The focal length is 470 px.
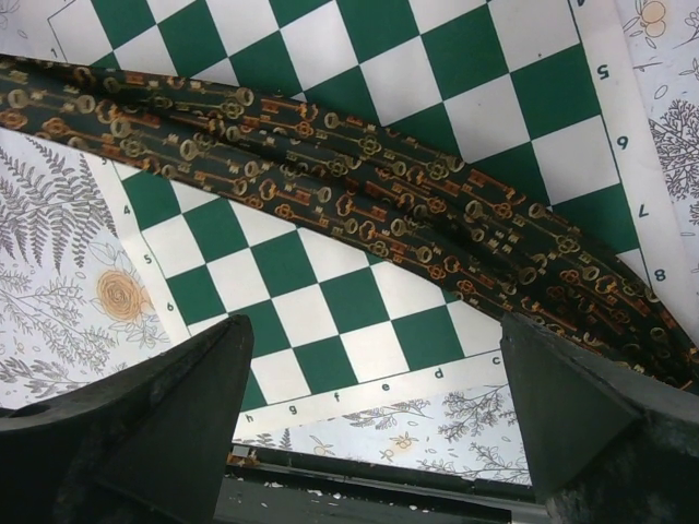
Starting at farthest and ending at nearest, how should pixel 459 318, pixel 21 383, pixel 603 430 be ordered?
pixel 21 383 > pixel 459 318 > pixel 603 430

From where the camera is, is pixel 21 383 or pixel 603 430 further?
pixel 21 383

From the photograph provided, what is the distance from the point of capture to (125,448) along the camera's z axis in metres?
0.08

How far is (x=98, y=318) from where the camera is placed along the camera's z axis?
1.228ft

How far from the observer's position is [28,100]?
0.25 metres

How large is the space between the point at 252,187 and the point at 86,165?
0.15m

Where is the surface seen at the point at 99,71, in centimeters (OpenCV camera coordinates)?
(-14.5, -11.1, 28.3)

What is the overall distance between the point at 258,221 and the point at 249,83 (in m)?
0.08

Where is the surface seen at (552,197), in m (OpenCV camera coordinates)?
(0.111, -0.036, 0.252)

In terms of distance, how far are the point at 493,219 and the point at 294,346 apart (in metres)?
0.16

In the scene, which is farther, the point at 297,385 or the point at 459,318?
the point at 297,385

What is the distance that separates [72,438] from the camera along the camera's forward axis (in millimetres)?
66

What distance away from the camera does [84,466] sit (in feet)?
0.22

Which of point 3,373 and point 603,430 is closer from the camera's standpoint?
point 603,430

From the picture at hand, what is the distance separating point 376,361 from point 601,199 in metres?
0.17

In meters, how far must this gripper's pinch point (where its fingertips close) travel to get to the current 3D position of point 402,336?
0.15

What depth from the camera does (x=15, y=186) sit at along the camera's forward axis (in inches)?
14.43

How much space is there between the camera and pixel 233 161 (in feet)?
0.88

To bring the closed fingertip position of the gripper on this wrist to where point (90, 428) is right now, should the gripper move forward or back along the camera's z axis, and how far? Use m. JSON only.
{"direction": "back", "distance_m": 0.079}

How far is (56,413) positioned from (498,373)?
0.842 feet

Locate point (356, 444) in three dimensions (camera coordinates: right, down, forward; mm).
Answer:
(5, 129, 332)

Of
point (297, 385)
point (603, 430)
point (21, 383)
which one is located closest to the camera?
point (603, 430)

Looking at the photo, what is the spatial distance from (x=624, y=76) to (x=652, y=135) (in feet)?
0.11

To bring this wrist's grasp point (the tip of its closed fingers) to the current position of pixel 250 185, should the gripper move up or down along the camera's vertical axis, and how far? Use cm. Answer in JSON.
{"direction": "up", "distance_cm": 6.4}

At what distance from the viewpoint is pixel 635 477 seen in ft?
0.23

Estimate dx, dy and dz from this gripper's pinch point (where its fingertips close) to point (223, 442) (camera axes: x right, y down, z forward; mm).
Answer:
(-41, 27, -25)

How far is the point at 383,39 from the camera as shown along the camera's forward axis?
260mm
